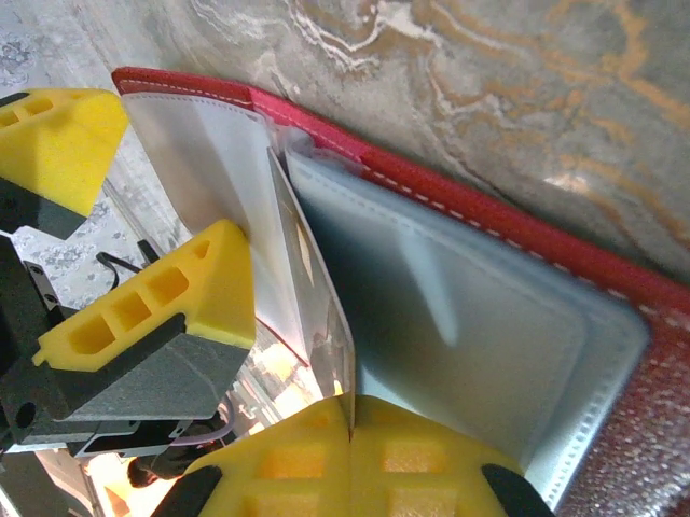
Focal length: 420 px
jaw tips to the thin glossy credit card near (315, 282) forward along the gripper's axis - 1.0cm
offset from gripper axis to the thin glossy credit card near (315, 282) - 0.8cm left, 2.9cm up
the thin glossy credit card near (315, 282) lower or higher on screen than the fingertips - higher
